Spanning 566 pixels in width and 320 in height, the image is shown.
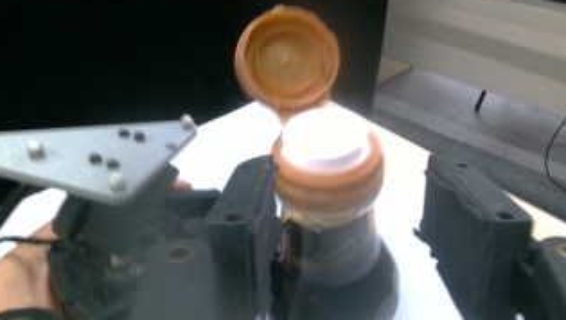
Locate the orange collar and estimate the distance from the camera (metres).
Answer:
(327, 182), 0.134 metres

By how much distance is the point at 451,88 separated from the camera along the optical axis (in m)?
1.990

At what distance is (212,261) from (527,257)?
0.057 meters

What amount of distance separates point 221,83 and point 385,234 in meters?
0.860

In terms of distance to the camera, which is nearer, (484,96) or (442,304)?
(442,304)

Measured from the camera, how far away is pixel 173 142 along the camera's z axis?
0.168 metres

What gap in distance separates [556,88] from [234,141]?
4.057 feet

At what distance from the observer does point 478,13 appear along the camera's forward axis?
52.43 inches

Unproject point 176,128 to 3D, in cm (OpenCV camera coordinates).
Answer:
(-4.6, -1.4, 17.7)

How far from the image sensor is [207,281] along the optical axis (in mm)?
63

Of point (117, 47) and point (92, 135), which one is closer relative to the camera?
point (92, 135)

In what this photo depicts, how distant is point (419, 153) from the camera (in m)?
0.526

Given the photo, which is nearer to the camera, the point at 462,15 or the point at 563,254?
the point at 563,254

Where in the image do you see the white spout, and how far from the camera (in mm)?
(322, 139), 143 mm

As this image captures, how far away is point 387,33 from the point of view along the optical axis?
1657 mm

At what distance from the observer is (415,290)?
0.341 m

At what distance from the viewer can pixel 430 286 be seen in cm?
34.2

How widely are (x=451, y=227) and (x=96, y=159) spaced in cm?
12.5

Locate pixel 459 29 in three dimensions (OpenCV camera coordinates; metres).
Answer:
(0.661, -0.490, 1.412)
